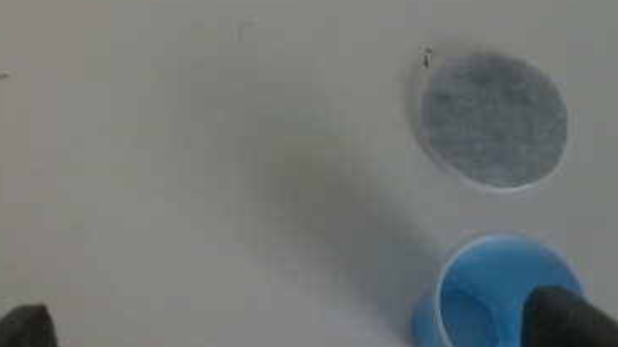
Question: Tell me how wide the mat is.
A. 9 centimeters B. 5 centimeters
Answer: A

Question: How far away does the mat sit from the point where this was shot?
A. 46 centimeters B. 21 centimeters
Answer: A

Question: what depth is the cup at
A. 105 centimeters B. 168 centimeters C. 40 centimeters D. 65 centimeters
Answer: C

